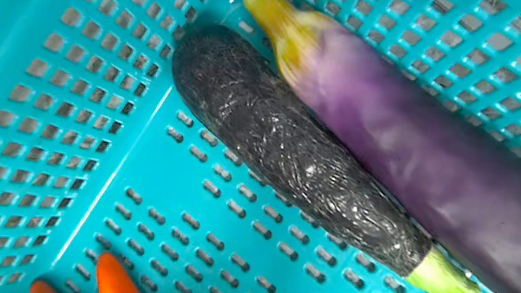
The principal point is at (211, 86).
Operator: What would the coordinates of the dark eggplant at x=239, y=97 be in the camera's reference frame (x right, y down, z forward), in millimeters?
Robot: (19, 5, 209)
